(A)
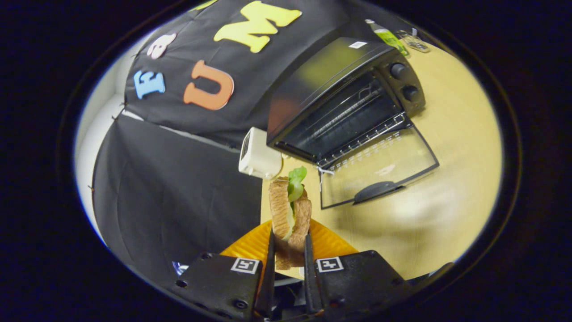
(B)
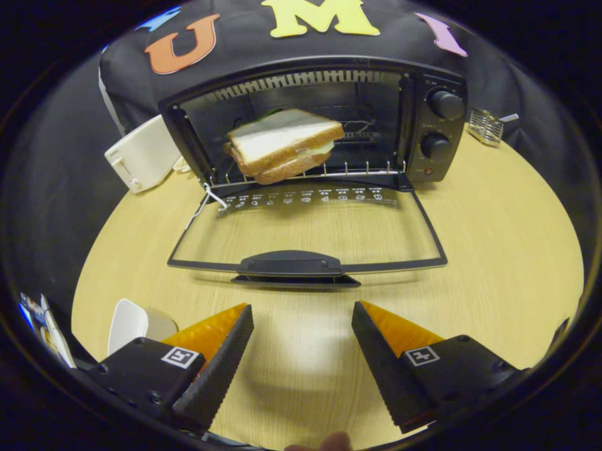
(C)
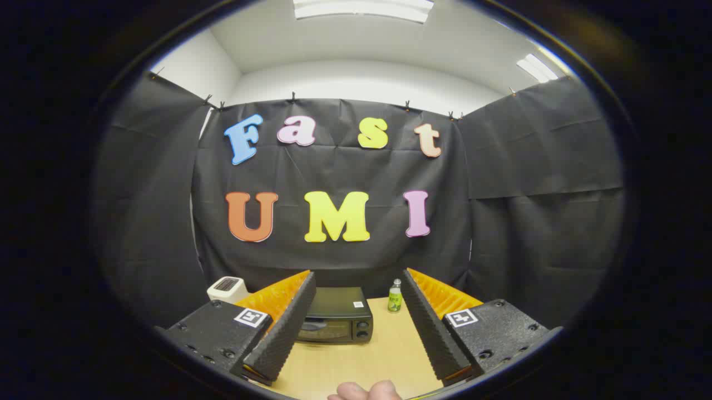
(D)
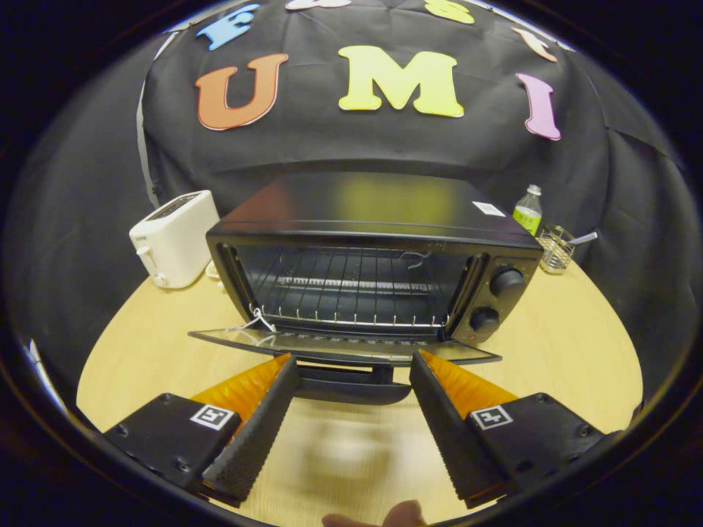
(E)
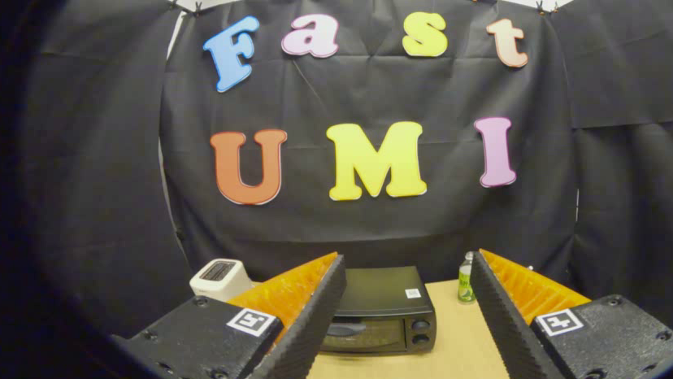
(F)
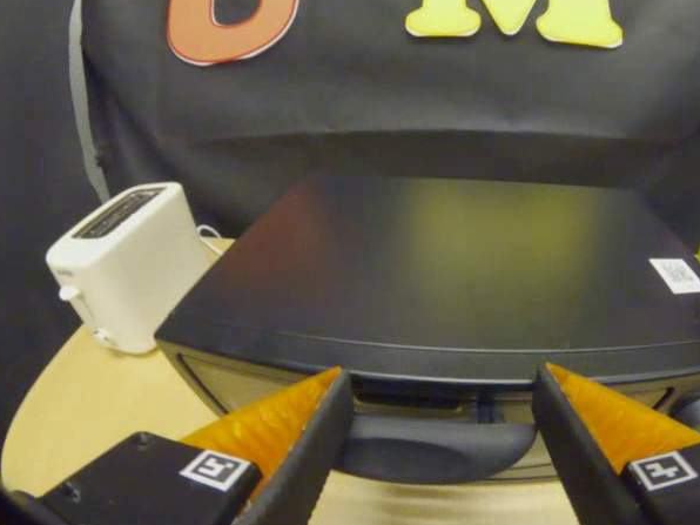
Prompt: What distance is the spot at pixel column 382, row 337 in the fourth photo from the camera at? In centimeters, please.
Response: 27.6 cm

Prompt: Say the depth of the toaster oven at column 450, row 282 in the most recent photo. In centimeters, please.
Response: 18.8 cm

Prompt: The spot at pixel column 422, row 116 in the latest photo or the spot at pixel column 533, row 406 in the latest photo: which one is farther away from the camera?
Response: The spot at pixel column 422, row 116 in the latest photo

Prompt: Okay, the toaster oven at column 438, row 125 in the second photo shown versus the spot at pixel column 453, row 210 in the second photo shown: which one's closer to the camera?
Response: The toaster oven at column 438, row 125 in the second photo shown

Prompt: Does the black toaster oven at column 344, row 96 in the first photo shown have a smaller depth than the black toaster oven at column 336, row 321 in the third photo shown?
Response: Yes

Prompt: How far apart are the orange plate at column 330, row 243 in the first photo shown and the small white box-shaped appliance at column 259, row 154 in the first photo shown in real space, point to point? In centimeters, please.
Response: 48.2 cm

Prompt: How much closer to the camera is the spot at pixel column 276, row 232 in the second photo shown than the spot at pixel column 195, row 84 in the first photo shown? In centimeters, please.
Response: 29.8 cm

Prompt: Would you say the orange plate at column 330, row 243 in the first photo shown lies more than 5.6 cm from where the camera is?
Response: Yes

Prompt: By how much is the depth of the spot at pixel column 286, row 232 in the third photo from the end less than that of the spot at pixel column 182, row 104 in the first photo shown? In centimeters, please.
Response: 40.3 cm

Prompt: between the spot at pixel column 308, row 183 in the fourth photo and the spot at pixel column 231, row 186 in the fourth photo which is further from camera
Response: The spot at pixel column 231, row 186 in the fourth photo

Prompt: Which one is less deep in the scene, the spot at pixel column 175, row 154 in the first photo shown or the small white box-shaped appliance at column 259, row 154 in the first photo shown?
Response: The small white box-shaped appliance at column 259, row 154 in the first photo shown

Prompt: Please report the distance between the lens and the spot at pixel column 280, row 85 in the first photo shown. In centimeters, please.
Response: 59.1 cm

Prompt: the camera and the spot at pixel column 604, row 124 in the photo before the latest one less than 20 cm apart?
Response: No

